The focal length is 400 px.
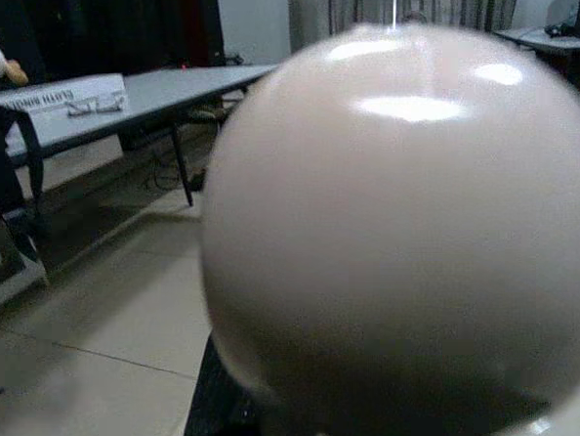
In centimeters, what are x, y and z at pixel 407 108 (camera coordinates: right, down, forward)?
(1.8, -1.7, 6.1)

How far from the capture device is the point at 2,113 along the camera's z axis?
2.023ft

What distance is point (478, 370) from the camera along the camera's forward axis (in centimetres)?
5.8

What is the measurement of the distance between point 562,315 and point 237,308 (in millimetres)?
52

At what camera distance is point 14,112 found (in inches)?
24.81

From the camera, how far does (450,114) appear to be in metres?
0.06

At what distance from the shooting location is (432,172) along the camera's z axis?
5.7 centimetres

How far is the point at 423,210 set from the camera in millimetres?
56

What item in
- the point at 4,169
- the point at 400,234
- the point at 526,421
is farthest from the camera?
the point at 4,169

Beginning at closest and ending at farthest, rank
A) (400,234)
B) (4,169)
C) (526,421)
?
1. (400,234)
2. (526,421)
3. (4,169)

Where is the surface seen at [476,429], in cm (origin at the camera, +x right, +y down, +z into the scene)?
(3.1, 3.5, 6.6)

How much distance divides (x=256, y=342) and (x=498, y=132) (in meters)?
0.05

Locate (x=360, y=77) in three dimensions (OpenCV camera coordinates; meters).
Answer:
(0.012, -0.023, 0.065)

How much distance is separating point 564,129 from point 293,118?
0.139 feet

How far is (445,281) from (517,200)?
0.052 ft

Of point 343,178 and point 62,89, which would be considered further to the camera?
point 62,89

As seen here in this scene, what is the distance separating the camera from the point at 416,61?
0.07 m

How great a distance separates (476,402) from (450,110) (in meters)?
0.04

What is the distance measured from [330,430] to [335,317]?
0.03 m

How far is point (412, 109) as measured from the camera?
0.200ft

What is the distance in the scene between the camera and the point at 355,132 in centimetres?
5.9

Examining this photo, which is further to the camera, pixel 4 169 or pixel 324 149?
pixel 4 169
